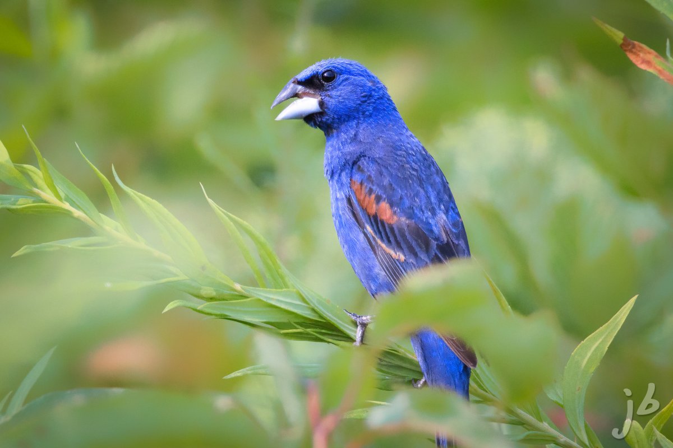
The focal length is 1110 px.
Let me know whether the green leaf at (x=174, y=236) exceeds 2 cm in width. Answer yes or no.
no
